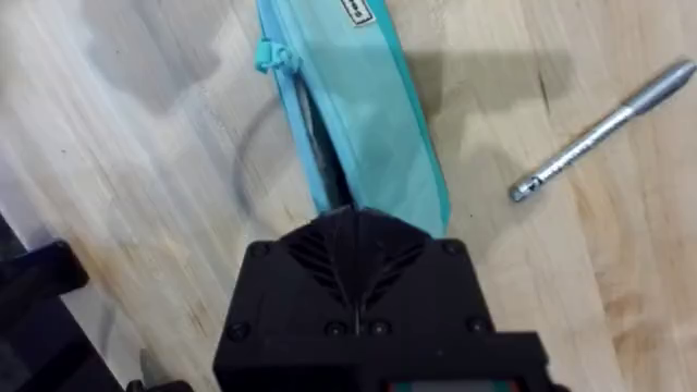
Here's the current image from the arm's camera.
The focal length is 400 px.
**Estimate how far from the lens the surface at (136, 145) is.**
Somewhere near 31.6 cm.

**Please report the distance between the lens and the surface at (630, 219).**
Its depth is about 30.3 cm.

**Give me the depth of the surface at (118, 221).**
I'd estimate 33.9 cm.

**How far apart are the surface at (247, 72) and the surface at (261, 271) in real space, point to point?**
Roughly 19.6 cm in a straight line.

